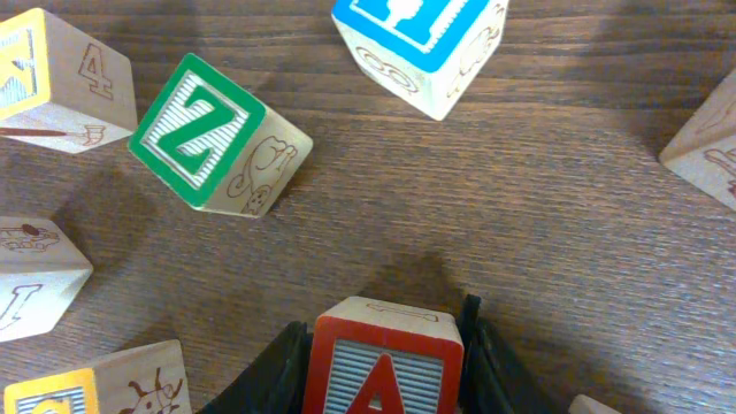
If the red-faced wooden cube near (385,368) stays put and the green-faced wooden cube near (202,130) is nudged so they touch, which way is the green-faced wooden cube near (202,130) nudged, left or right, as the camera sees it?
right
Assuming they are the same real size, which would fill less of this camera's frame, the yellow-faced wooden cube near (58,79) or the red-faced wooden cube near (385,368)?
the yellow-faced wooden cube
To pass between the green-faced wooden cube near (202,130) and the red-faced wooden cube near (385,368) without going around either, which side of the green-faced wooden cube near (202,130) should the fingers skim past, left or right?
right
